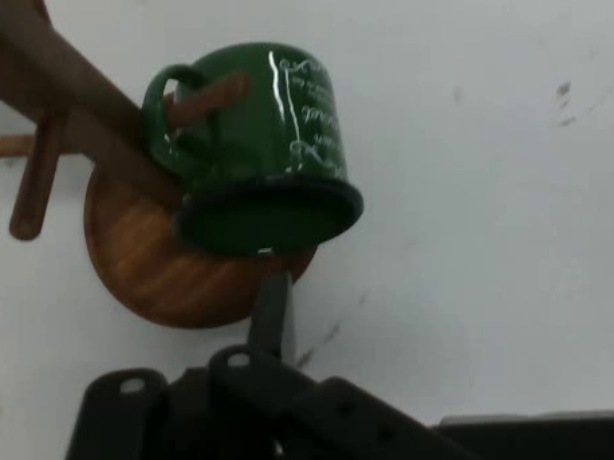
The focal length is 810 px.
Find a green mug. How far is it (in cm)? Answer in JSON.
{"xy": [262, 169], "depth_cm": 34.4}
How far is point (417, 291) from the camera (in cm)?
45.7
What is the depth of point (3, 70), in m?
0.260
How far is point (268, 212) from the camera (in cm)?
41.3
